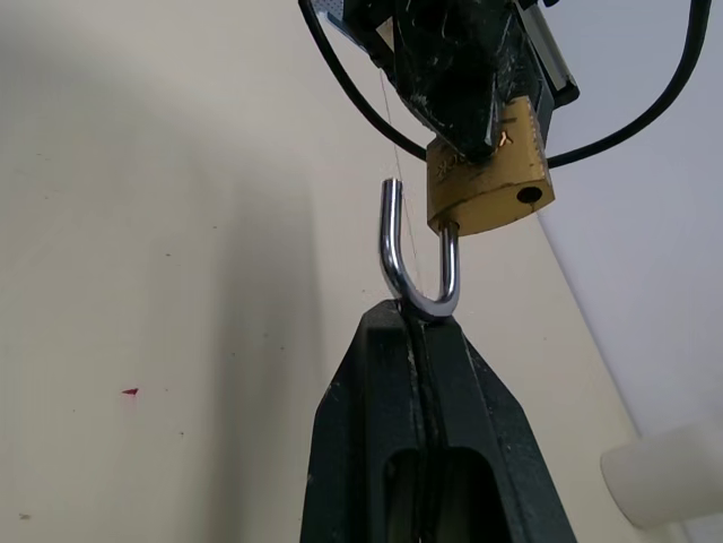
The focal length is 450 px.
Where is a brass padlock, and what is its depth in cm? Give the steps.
Position in the image: (486, 197)
Opposite edges: (427, 189), (543, 150)
Size in the image = sqrt((543 - 427)**2 + (189 - 150)**2) = 122 px
Physical size ~ 2.7 cm
Distance = focal length * physical size / size in the image = 450 * 2.7 / 122 = 10.0 cm
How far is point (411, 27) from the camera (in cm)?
9.5
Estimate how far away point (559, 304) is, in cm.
62.7
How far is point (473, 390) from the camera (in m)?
0.066
